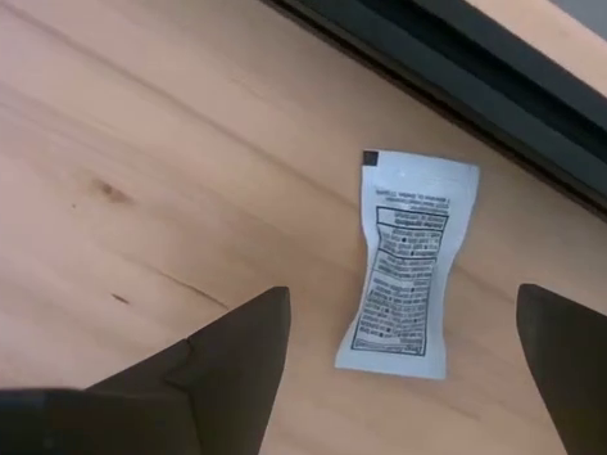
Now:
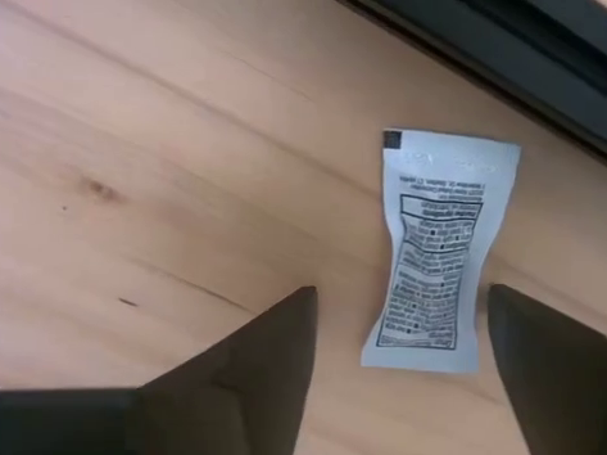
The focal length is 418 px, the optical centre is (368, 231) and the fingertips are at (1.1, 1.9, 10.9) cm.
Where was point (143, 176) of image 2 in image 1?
[149, 181]
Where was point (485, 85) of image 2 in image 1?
[450, 115]
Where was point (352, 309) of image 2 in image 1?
[329, 312]
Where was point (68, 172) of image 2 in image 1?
[82, 174]
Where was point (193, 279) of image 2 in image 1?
[184, 278]
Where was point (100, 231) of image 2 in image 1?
[104, 230]
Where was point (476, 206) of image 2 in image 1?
[443, 218]
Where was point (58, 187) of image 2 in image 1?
[70, 186]
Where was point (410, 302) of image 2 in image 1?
[383, 307]
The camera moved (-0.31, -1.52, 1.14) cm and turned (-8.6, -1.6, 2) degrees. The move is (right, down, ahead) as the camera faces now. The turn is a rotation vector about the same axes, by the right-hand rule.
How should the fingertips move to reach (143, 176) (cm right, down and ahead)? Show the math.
Same point in image 1: (149, 181)
Lens distortion: small
With the camera's turn undone = (149, 181) rotated by (8.6, 1.6, -2) degrees = (155, 125)
Parallax in y = 125 - 176 = -51 px
Pixels from centre = 125 - 231 = -106 px
Depth = (focal length * move down - pixels from centre * move ahead) / parallax = (418 * (-1.52) - (-106) * 1.14) / (-51) = (-635.36 - (-120.84)) / (-51) = -514.52 / (-51) = 10.1 cm
Right of the camera = (x - centre x) * depth / focal length = (143 - 368) * 10.1 / 418 = -5.4 cm
Down from the camera = (y - centre y) * depth / focal length = (176 - 231) * 10.1 / 418 = -1.3 cm
Offset = (right, down, depth) - fingertips = (-5.4, -1.3, 10.1) - (1.1, 1.9, 10.9) = (-6.5, -3.2, -0.8) cm
If I closed now, would that point be between the fingertips? no
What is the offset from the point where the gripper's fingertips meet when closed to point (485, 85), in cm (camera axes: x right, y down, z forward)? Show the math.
Same point in image 1: (450, 115)
Lens distortion: small
With the camera's turn undone = (450, 115) rotated by (8.6, 1.6, -2) degrees = (462, 40)
Parallax in y = 40 - 85 = -45 px
Pixels from centre = 40 - 231 = -191 px
Depth = (focal length * move down - pixels from centre * move ahead) / parallax = (418 * (-1.52) - (-191) * 1.14) / (-45) = (-635.36 - (-217.74)) / (-45) = -417.62 / (-45) = 9.3 cm
Right of the camera = (x - centre x) * depth / focal length = (485 - 368) * 9.3 / 418 = 2.6 cm
Down from the camera = (y - centre y) * depth / focal length = (85 - 231) * 9.3 / 418 = -3.2 cm
Offset = (right, down, depth) - fingertips = (2.6, -3.2, 9.3) - (1.1, 1.9, 10.9) = (1.5, -5.1, -1.6) cm
If I closed now, would that point be between the fingertips? no
